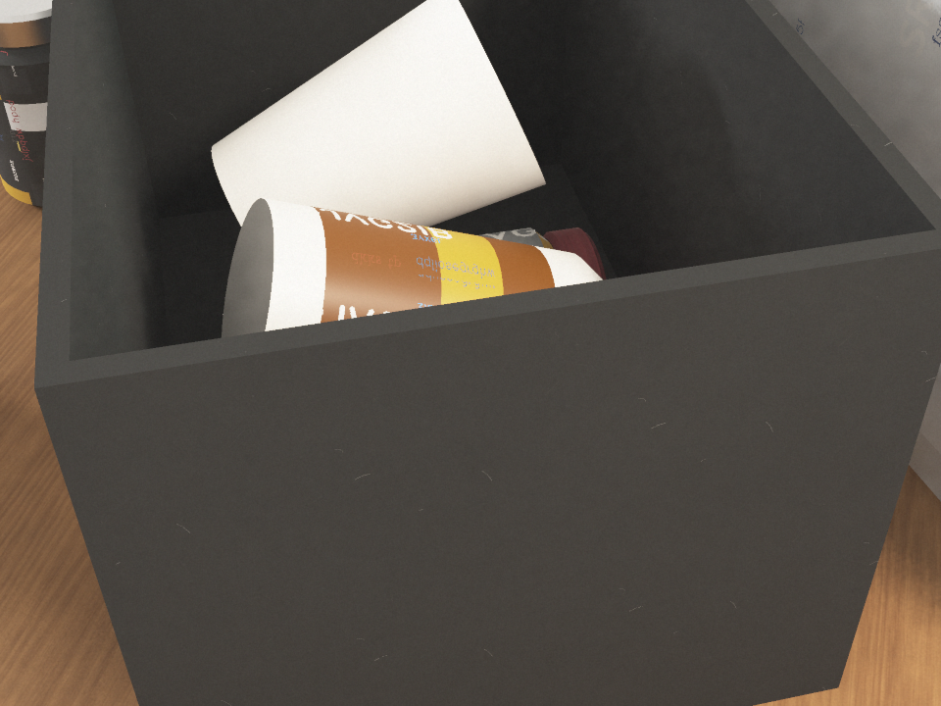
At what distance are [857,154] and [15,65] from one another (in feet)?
1.191

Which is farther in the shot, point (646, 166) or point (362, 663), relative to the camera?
point (646, 166)

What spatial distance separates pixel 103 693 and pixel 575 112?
12.33 inches

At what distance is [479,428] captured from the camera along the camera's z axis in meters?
0.282

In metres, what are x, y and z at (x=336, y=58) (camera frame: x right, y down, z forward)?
(-0.057, -0.125, 0.541)

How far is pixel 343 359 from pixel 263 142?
0.173 m

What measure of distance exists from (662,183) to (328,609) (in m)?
0.220

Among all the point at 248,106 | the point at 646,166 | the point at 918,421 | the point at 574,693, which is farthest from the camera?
the point at 248,106

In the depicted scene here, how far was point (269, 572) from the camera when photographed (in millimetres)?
298

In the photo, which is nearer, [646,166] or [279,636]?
[279,636]

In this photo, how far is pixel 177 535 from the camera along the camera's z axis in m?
0.284

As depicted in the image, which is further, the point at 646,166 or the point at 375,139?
the point at 646,166

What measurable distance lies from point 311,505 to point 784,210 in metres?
0.162

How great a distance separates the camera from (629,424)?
292 mm

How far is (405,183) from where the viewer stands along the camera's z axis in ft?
1.343

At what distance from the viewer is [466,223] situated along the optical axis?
56.8 cm

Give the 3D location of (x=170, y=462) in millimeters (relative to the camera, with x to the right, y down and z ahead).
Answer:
(-63, 23, 268)

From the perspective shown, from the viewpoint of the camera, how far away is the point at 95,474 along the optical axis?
26.6 centimetres

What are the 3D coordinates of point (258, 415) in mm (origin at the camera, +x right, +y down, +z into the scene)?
(-44, 13, 265)

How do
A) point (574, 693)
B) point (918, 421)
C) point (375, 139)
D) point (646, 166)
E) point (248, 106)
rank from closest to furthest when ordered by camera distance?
point (918, 421)
point (574, 693)
point (375, 139)
point (646, 166)
point (248, 106)

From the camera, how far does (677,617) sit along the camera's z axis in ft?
1.141

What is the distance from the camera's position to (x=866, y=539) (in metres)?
0.343

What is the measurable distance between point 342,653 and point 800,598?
128 mm
